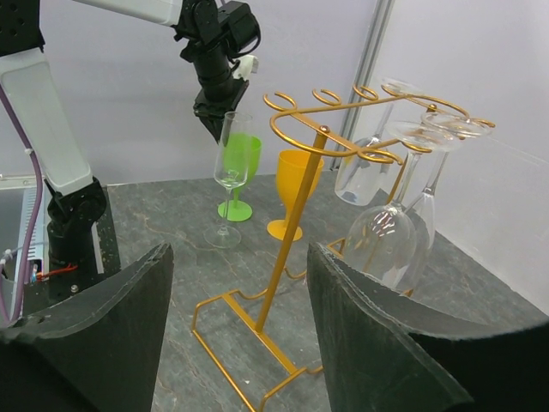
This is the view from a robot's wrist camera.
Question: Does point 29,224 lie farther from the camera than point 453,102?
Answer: Nope.

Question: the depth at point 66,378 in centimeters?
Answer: 5.7 cm.

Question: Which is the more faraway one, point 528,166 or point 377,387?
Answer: Point 528,166.

